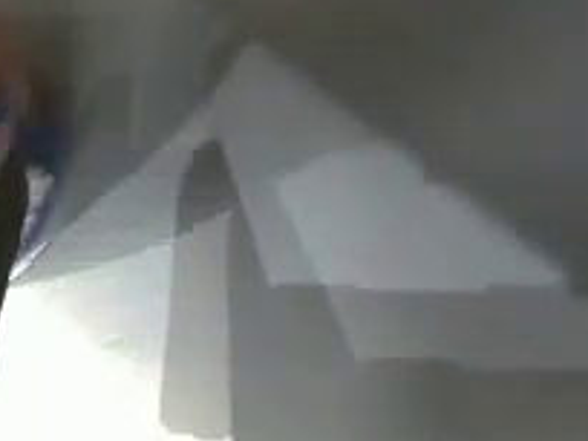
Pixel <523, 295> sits 208 millimeters from the camera.
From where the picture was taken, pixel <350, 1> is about 226 millimeters away.
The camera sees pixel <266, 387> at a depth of 206 millimeters.
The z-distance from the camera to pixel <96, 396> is 206 millimeters.
